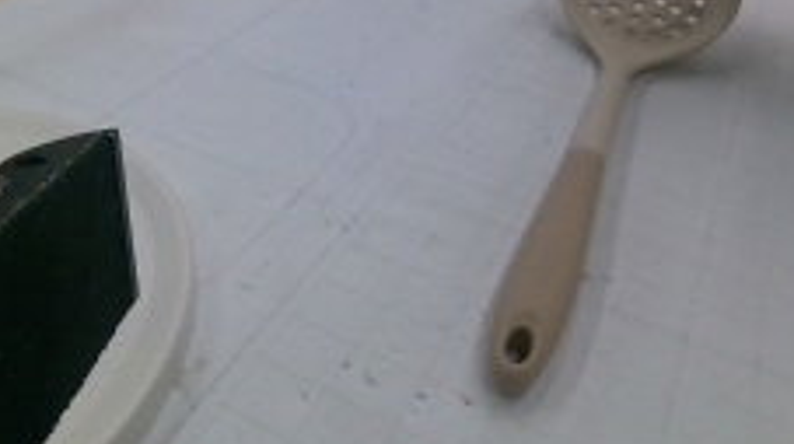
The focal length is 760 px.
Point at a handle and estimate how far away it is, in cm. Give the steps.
Pixel: (540, 277)
Edge pixels: (532, 222), (585, 240)
Apparent span = sqrt((585 - 532)**2 + (240 - 222)**2) = 56 px
Real span ~ 2.0 cm
Distance from the camera = focal length * real span / apparent span = 760 * 2.0 / 56 = 27.1 cm
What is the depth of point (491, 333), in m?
0.24
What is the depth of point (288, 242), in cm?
28.6
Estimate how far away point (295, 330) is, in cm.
25.2
